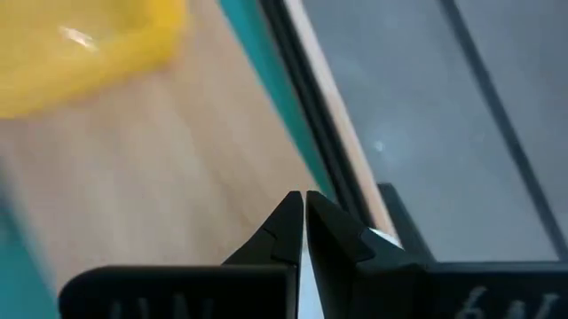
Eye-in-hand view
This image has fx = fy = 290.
(1) Which one is more distant from the lens: the point at (189, 167) or the point at (311, 91)?
Solution: The point at (311, 91)
(2) Looking at this photo, what's the depth of the point at (461, 28), in centimeters?
Solution: Roughly 122.0 cm
(3) Depth check: is the point at (516, 190) in front of the point at (390, 252) from the camera's point of view?
Solution: No
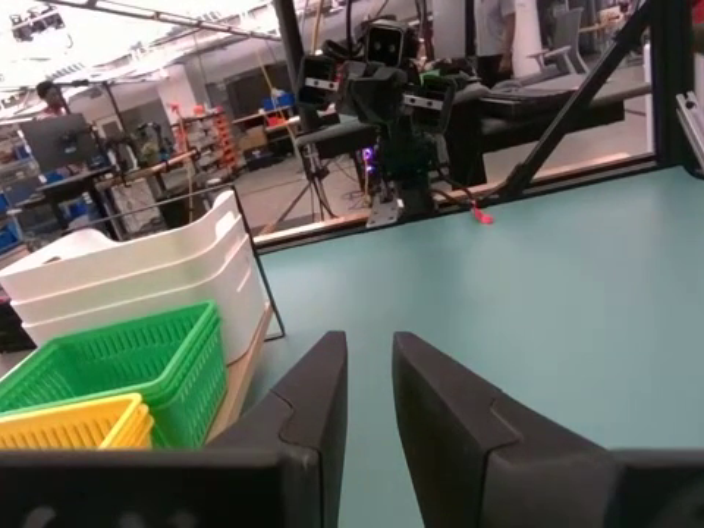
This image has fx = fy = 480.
(4) Which one is more distant from the lens: the point at (179, 275) or the point at (131, 53)?
Solution: The point at (131, 53)
(5) Looking at this photo, what's the depth of the point at (423, 461), in centimeters?
Solution: Roughly 8.3 cm
(6) Depth check: is the point at (489, 429) in front of the point at (248, 288) from the camera's point of view?
Solution: Yes
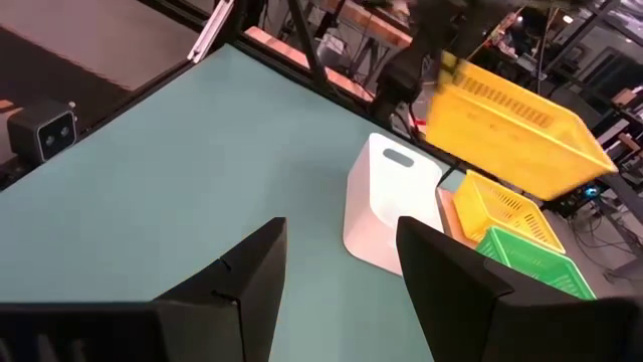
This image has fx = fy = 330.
(7) Which one is more distant from the lens: the point at (555, 240) or the point at (582, 32)?
Solution: The point at (582, 32)
(8) Looking at this photo, what's the depth of the point at (310, 325), in centimeters?
Solution: Roughly 32.6 cm
(9) Depth check: is the point at (605, 26) in front of the point at (466, 39) from the camera's point of view?
Solution: No
